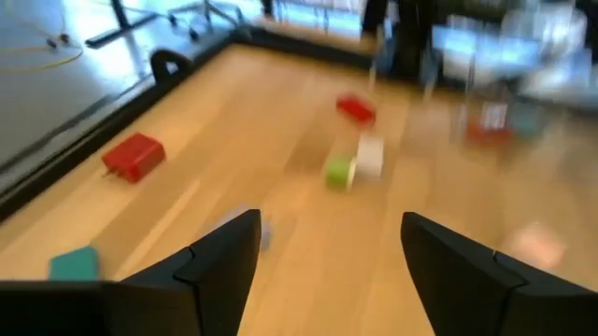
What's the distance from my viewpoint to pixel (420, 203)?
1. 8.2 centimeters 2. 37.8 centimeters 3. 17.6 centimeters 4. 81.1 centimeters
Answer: 2. 37.8 centimeters
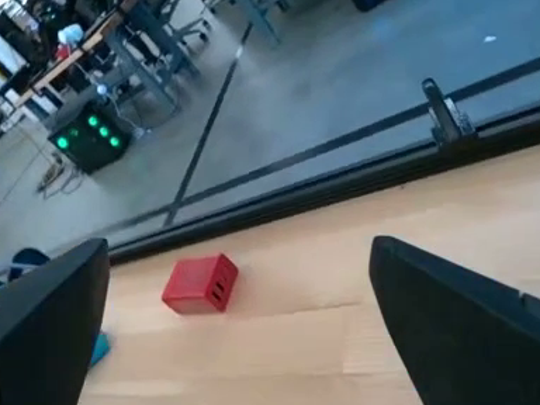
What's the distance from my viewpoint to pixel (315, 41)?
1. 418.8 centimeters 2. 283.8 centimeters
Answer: 2. 283.8 centimeters
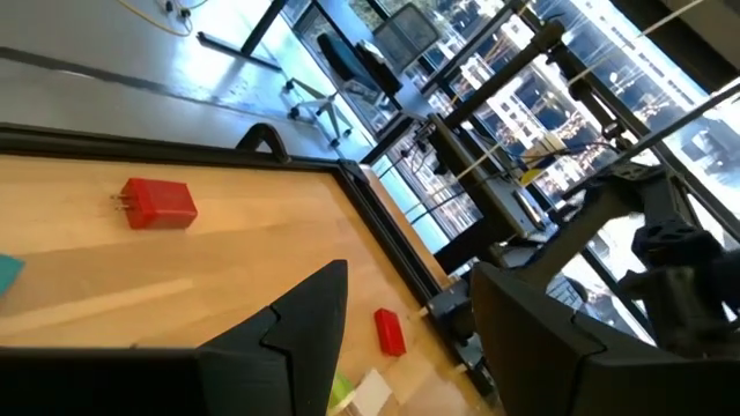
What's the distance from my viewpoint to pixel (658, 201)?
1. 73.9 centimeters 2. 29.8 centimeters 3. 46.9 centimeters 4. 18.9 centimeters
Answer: 3. 46.9 centimeters
